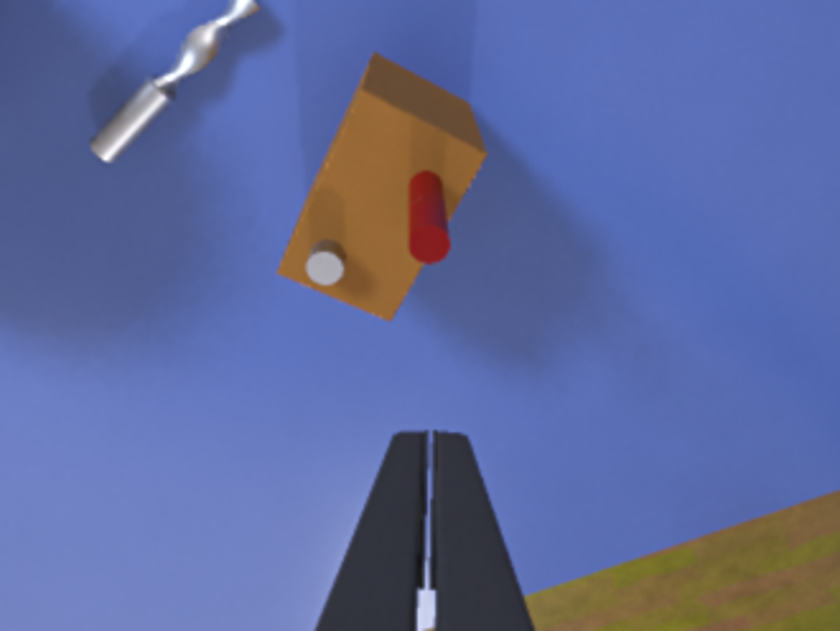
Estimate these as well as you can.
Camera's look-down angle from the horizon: 59°
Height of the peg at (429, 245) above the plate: 4.0 cm
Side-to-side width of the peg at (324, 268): 1.1 cm
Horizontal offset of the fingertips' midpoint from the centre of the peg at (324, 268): 3.1 cm
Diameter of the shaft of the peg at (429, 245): 1.0 cm
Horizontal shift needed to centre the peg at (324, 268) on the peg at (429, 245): 3.7 cm
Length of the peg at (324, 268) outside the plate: 0.9 cm
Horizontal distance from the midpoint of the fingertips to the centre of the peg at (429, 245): 3.0 cm
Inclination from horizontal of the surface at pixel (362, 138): 0°
